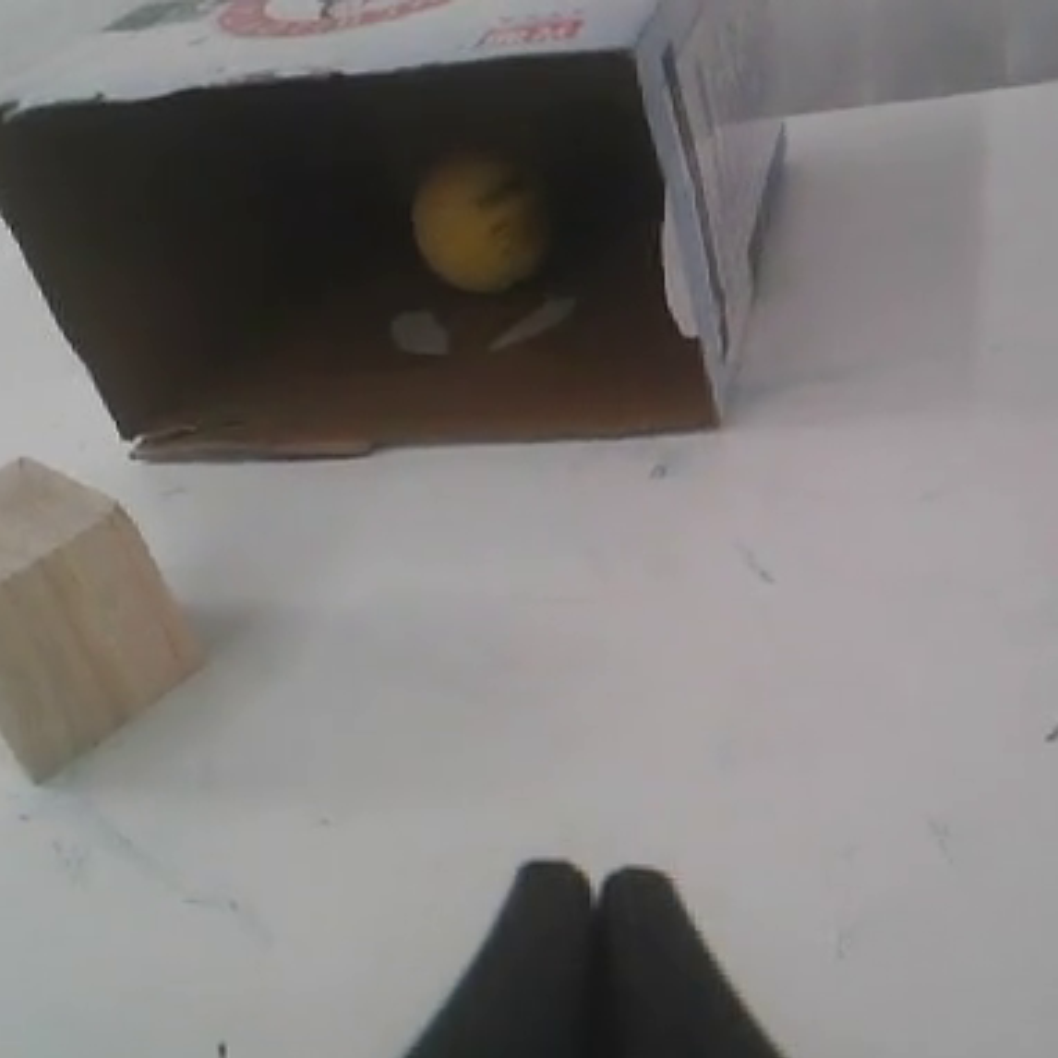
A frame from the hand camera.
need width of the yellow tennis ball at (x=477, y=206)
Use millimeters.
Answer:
It's about 57mm across.
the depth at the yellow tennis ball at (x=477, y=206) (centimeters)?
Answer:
Maybe 56.3cm.
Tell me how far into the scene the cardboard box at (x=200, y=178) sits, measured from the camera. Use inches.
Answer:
About 22.6in from the camera.
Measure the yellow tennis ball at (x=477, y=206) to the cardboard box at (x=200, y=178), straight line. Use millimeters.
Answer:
Straight line: 118mm.
